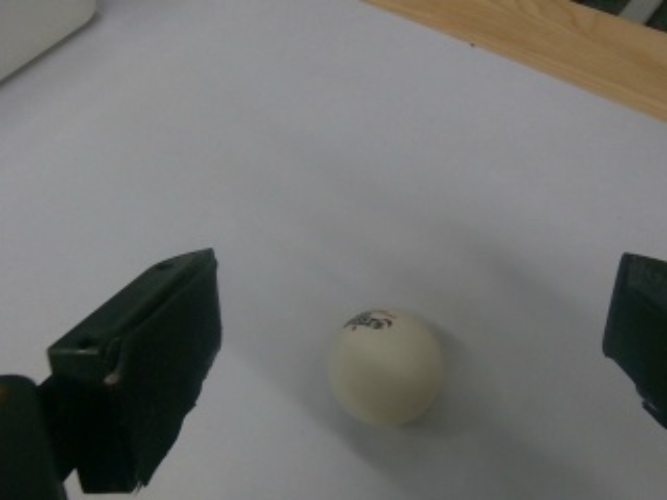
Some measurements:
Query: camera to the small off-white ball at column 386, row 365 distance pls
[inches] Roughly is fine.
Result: 6 in
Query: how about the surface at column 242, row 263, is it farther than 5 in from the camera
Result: Yes
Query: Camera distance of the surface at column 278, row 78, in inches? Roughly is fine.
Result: 11 in
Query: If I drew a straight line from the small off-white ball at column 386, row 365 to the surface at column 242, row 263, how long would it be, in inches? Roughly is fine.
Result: 4 in
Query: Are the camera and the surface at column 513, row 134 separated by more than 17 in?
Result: No
